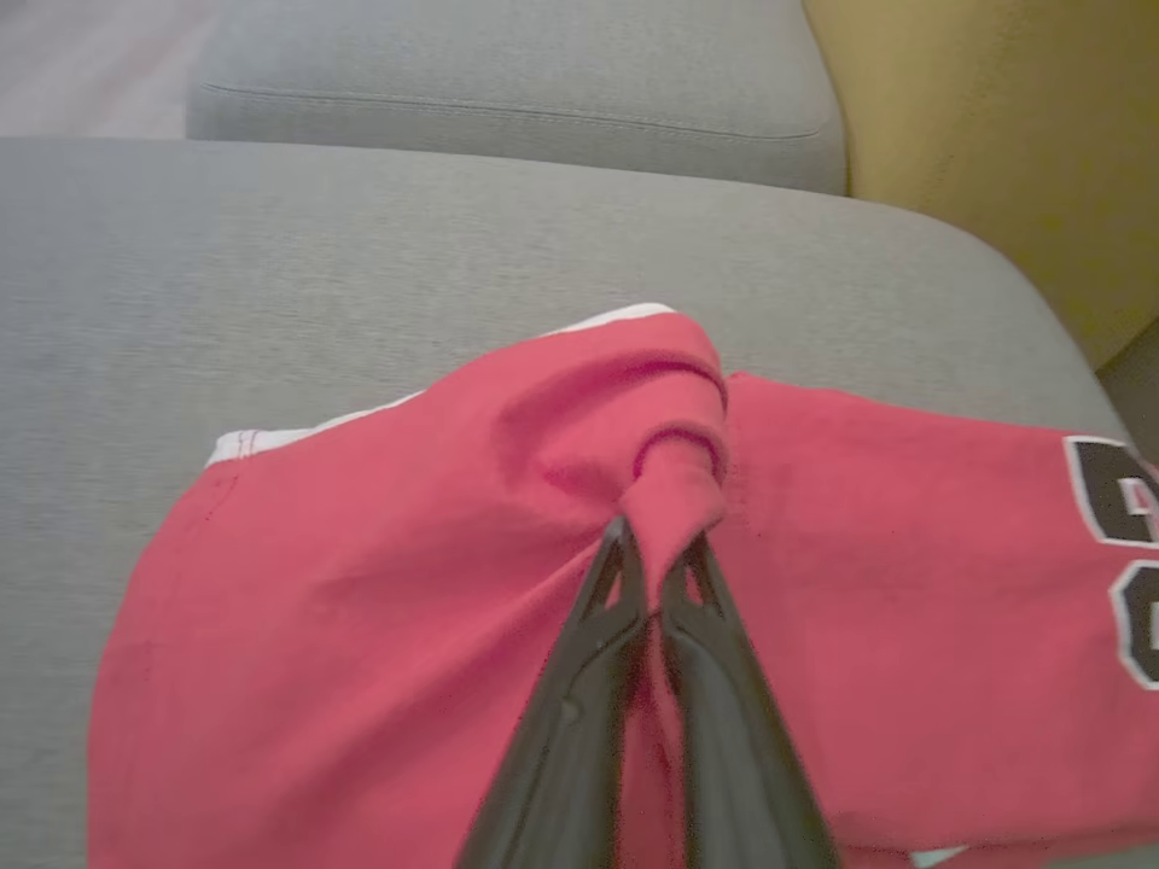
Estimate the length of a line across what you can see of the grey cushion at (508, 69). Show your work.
Real span: about 53.9 cm
Edges: (208, 44), (835, 98)
Apparent span = sqrt((835 - 208)^2 + (98 - 44)^2) = 629 px
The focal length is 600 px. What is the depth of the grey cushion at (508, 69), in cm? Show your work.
Depth = focal length * real span / apparent span = 600 * 53.9 / 629 = 51.4 cm
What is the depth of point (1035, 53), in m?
0.373
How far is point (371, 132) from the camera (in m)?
0.452
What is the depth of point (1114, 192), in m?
0.436
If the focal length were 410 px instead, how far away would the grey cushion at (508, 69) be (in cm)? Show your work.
Depth = focal length * real span / apparent span = 410 * 53.9 / 629 = 35.1 cm
